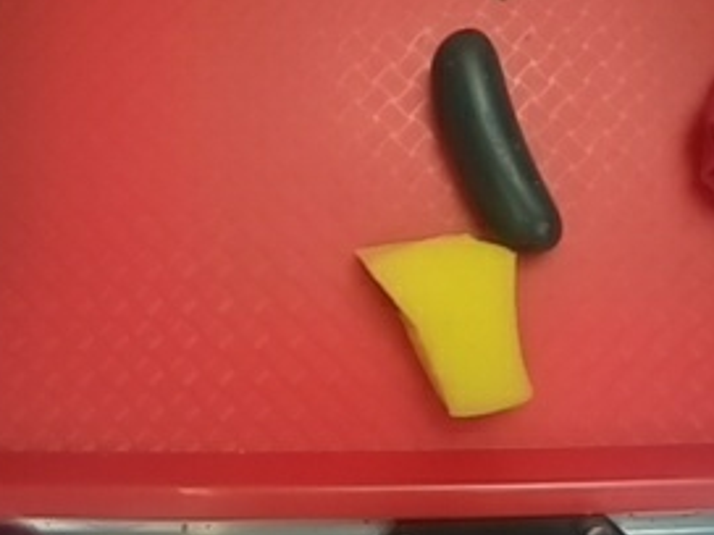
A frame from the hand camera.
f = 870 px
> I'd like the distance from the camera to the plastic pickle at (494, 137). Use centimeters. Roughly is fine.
26
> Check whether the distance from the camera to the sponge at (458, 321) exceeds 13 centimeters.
yes
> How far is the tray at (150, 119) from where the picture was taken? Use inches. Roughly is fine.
11
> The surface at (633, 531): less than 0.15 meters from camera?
no
